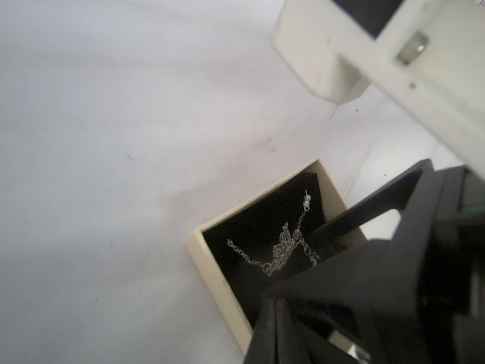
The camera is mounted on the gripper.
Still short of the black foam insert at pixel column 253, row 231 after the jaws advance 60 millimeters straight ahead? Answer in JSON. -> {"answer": false}
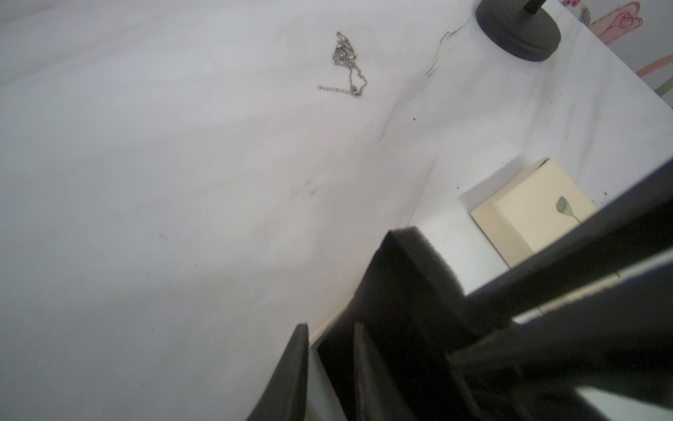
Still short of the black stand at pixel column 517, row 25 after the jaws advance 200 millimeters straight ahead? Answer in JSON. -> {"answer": true}
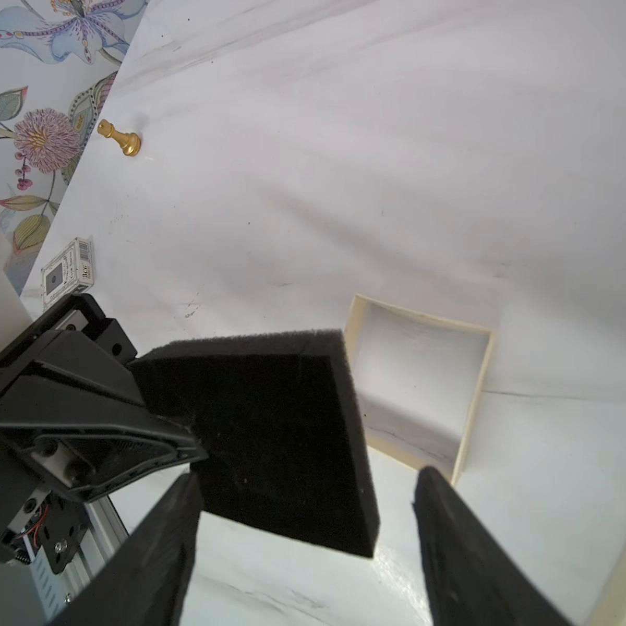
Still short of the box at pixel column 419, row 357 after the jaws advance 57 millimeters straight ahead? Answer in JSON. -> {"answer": true}
